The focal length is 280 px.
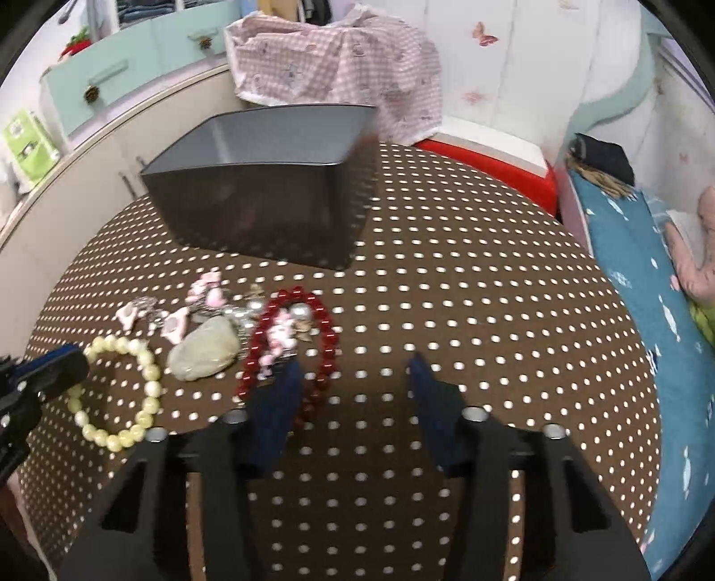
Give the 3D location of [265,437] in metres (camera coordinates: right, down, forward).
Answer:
(-0.025, 0.040, 0.070)

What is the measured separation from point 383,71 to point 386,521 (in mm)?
971

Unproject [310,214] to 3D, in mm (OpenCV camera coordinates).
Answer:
(-20, -40, 129)

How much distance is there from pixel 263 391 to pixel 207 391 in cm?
5.4

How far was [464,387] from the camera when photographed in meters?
0.119

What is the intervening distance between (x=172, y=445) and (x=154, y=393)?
7.5cm

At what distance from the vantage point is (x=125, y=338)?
0.438 ft

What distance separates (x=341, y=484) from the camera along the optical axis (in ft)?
0.319

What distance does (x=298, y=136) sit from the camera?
126mm

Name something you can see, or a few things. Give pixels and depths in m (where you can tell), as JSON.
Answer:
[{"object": "jade pendant", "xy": [206, 344], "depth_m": 0.126}, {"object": "red bead bracelet", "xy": [291, 340]}, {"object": "red stool", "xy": [492, 166], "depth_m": 0.944}]

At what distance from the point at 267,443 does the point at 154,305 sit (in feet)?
0.461

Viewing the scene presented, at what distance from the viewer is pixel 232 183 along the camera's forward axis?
121mm

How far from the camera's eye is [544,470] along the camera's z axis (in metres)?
0.048

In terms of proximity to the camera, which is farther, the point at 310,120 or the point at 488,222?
the point at 488,222

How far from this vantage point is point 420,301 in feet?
0.480

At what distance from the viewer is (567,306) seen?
0.140 m

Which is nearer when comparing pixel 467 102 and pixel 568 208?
pixel 568 208

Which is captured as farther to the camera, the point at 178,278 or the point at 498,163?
the point at 498,163
